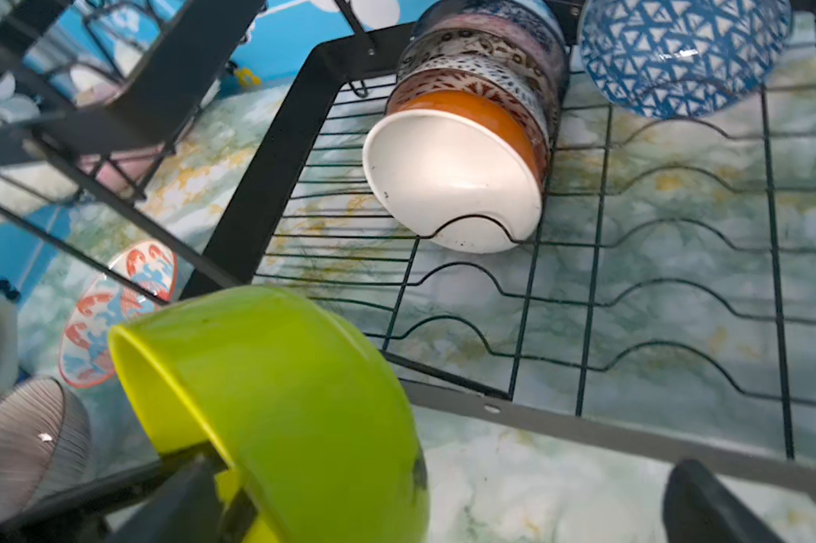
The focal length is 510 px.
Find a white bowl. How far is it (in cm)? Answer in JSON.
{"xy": [440, 168], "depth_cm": 36.4}
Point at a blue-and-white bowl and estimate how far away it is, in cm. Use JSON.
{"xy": [685, 20], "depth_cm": 33.1}
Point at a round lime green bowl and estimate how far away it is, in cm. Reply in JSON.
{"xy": [247, 372], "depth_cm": 12.7}
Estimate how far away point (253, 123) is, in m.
0.586
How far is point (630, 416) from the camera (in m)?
0.270
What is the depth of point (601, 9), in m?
0.328
